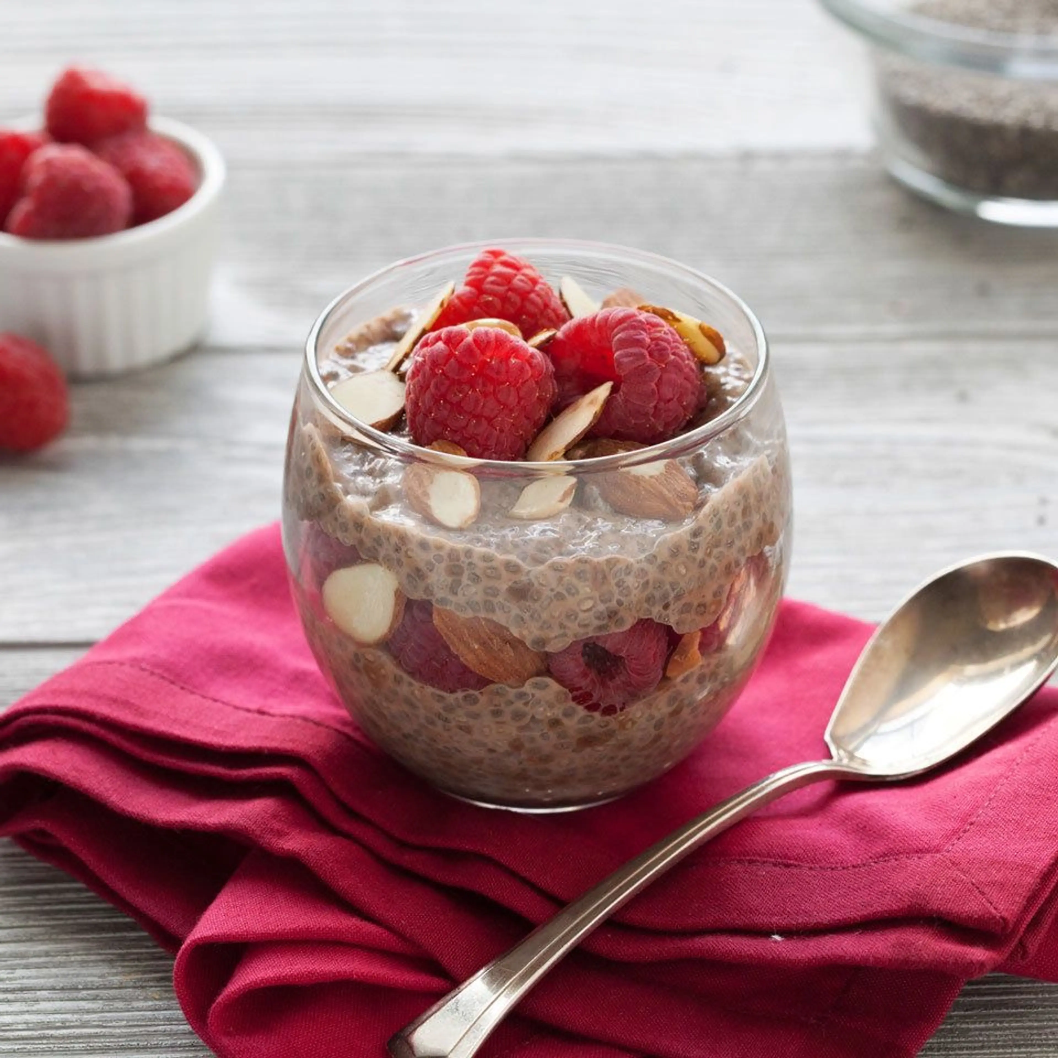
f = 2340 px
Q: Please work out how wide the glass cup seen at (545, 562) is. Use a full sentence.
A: The estimated width of the glass cup seen at (545, 562) is 7.4 cm.
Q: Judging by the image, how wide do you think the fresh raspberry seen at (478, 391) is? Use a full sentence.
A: The true width of the fresh raspberry seen at (478, 391) is 2.2 cm.
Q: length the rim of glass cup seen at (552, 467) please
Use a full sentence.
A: The overall length of the rim of glass cup seen at (552, 467) works out to 6.9 cm.
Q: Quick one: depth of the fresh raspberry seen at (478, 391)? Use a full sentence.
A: The fresh raspberry seen at (478, 391) appears at a camera distance of 34.2 cm.
